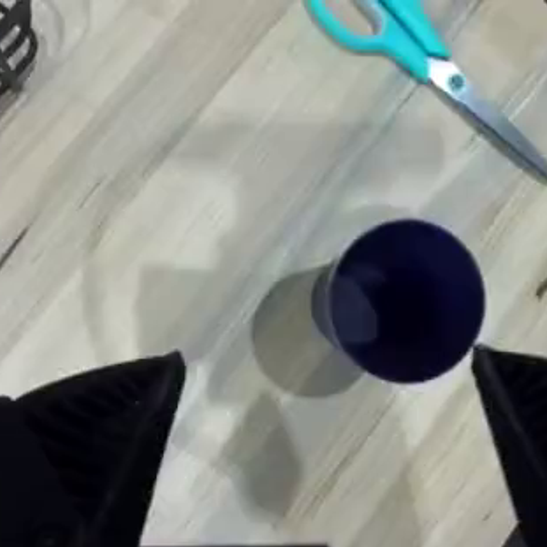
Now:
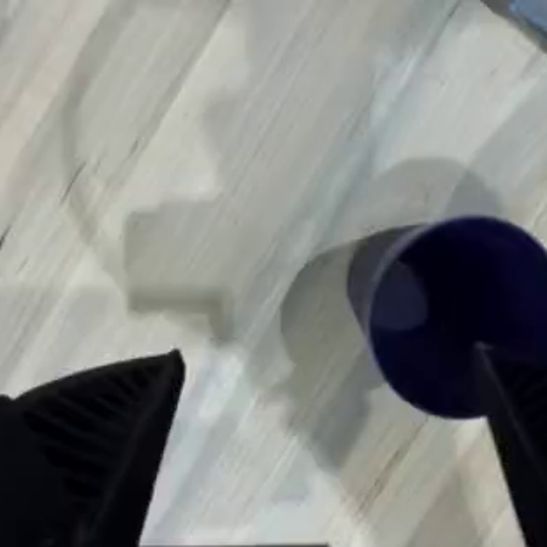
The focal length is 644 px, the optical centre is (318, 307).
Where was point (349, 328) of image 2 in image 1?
[310, 340]
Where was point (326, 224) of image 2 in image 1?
[297, 250]
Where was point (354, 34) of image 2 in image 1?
[331, 104]
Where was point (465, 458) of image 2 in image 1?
[404, 469]
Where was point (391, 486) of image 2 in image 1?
[337, 490]
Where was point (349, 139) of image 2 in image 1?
[321, 184]
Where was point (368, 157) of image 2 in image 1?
[335, 200]
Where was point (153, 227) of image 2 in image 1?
[153, 237]
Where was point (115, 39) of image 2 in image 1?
[142, 87]
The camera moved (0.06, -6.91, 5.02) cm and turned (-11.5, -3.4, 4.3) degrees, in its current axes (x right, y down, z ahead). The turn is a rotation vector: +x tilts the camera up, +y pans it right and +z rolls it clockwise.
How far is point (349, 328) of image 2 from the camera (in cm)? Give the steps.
Match in image 1: (310, 340)
Lens distortion: small
Corrected for the turn = (310, 340) rotated by (11.5, 3.4, -4.3) degrees = (346, 209)
Parallax in y = 209 - 328 = -119 px
Pixels from centre = 209 - 307 = -98 px
Depth = (focal length · move down - pixels from centre · move ahead) / parallax = (644 · (-6.91) - (-98) · 5.02) / (-119) = (-4450.04 - (-491.96)) / (-119) = -3958.08 / (-119) = 33.3 cm
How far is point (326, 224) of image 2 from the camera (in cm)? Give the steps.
Match in image 1: (297, 250)
Lens distortion: small
Corrected for the turn = (297, 250) rotated by (11.5, 3.4, -4.3) degrees = (326, 116)
Parallax in y = 116 - 224 = -108 px
Pixels from centre = 116 - 307 = -191 px
Depth = (focal length · move down - pixels from centre · move ahead) / parallax = (644 · (-6.91) - (-191) · 5.02) / (-108) = (-4450.04 - (-958.82)) / (-108) = -3491.22 / (-108) = 32.3 cm
